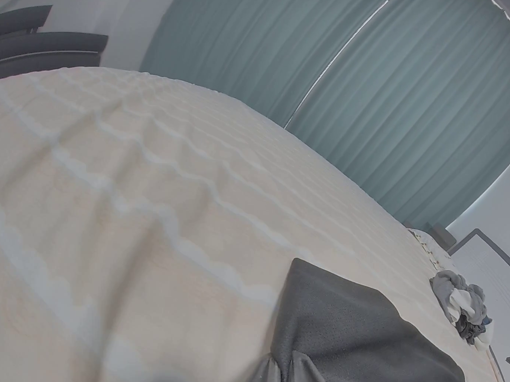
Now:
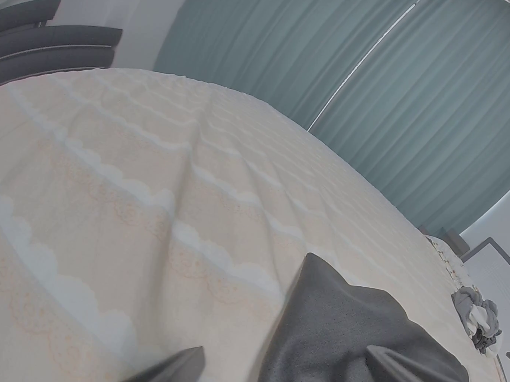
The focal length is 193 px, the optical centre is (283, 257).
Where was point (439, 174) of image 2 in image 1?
[422, 167]
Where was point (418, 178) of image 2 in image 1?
[400, 171]
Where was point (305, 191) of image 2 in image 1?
[220, 144]
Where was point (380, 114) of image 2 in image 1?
[358, 107]
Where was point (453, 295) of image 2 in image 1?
[432, 279]
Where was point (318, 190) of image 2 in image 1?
[243, 149]
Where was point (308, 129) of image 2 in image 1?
[286, 125]
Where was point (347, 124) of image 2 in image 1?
[325, 118]
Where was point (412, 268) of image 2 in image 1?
[367, 237]
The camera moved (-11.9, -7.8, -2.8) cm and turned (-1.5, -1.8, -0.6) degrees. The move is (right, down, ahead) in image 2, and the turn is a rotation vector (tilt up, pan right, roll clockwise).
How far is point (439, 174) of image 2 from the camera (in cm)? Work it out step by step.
Same point in image 1: (422, 167)
Lens distortion: too large to triangulate
Depth by eye ≈ 125.9 cm
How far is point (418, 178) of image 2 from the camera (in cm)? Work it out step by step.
Same point in image 1: (400, 171)
Lens distortion: too large to triangulate
Depth by eye ≈ 133.8 cm
